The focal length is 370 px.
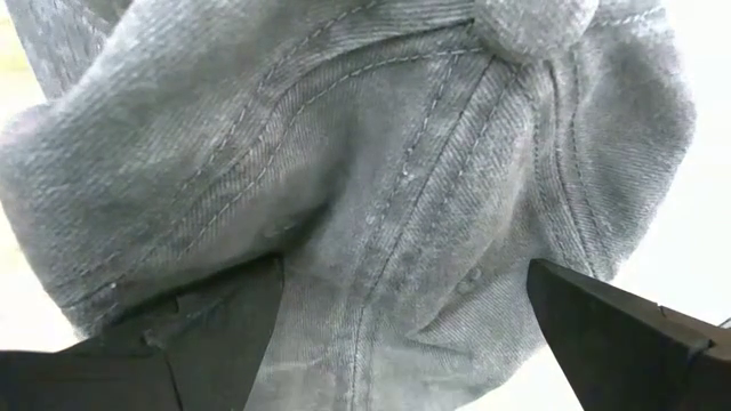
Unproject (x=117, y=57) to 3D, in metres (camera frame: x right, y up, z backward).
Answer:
(-0.043, 0.026, -0.063)

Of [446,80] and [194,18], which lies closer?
[194,18]

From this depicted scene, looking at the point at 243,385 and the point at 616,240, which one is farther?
the point at 616,240

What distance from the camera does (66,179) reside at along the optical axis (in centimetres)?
6.7

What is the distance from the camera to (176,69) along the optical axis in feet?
0.211

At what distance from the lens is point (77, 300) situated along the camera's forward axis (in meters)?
0.074

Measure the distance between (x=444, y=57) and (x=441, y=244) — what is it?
0.047m

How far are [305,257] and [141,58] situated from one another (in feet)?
0.206

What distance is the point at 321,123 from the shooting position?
88mm

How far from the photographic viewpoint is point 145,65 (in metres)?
0.063

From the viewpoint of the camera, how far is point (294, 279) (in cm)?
10.8

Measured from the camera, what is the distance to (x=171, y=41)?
62 millimetres

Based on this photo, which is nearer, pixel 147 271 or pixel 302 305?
pixel 147 271

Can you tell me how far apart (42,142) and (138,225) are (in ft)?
0.071

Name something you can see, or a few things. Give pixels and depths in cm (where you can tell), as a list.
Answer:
- top button (531, 24)
- crown (388, 230): 9.8 cm

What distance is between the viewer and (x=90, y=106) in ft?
0.209

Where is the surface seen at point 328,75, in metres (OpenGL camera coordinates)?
(-0.009, 0.030, -0.082)
